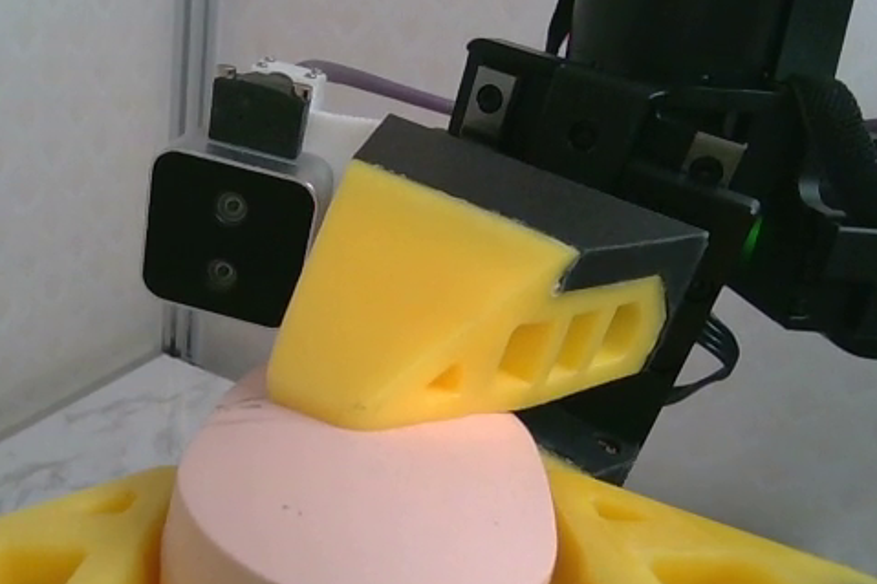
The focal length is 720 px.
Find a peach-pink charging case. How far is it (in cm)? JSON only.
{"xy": [352, 557], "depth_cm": 5.8}
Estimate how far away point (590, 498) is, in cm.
7.6
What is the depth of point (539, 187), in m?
0.110
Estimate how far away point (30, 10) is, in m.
0.605
